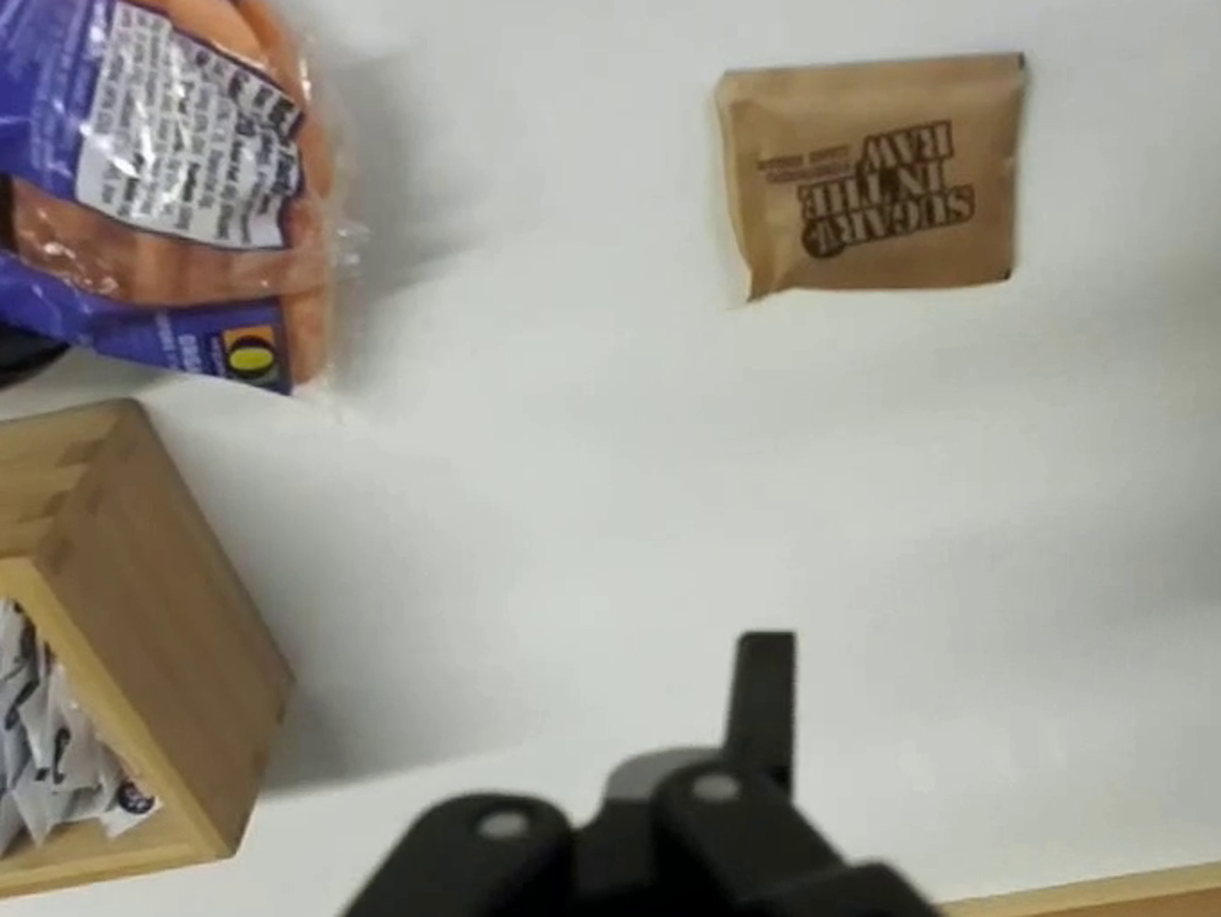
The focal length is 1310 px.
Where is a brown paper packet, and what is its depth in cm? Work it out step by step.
Pixel: (876, 174)
Edge pixels: (724, 187), (1017, 167)
Apparent span = sqrt((1017 - 724)^2 + (187 - 167)^2) = 294 px
True span ≈ 6.4 cm
Distance = focal length * true span / apparent span = 1310 * 6.4 / 294 = 28.5 cm
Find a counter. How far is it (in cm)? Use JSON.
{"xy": [530, 511], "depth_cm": 34.1}
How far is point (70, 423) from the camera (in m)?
0.313
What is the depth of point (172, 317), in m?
0.269
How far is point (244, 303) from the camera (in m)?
0.272
